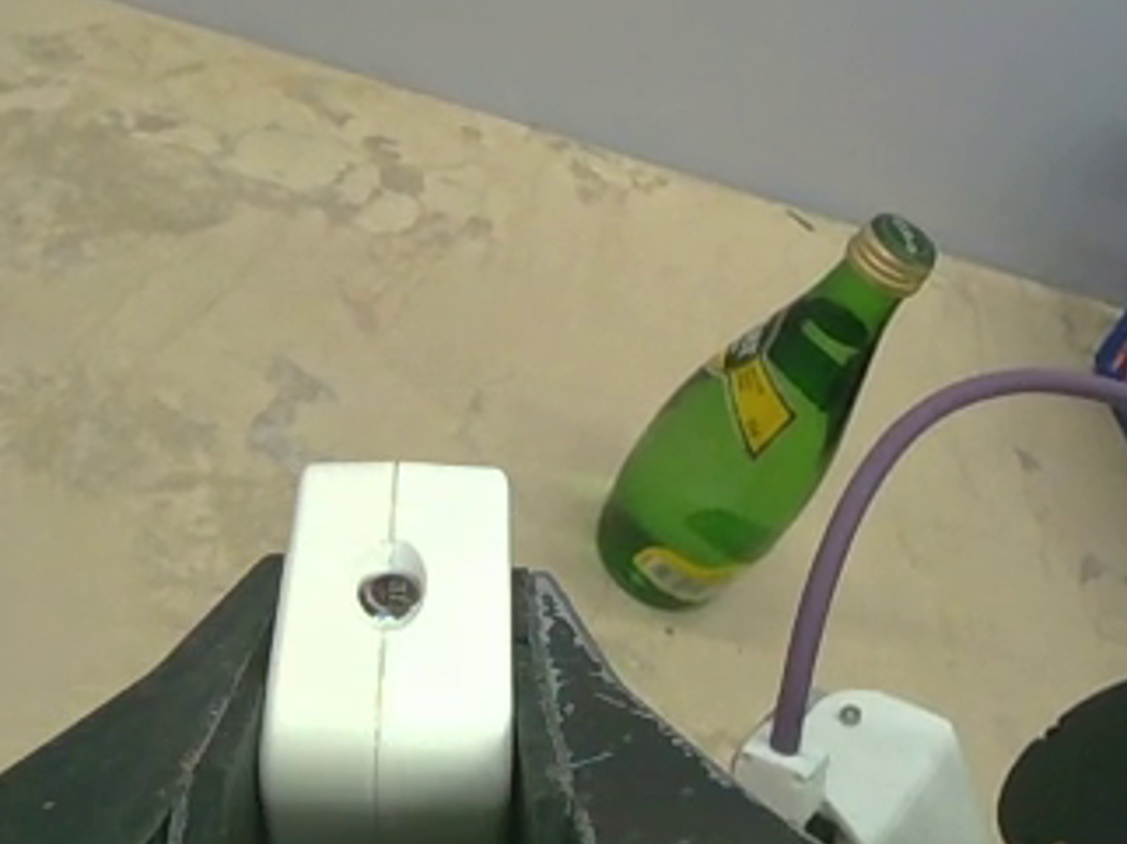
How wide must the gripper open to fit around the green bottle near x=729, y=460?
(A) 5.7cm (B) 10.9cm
(A) 5.7cm

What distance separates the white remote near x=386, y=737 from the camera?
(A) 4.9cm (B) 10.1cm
(B) 10.1cm

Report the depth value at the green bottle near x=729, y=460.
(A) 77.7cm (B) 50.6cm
(B) 50.6cm

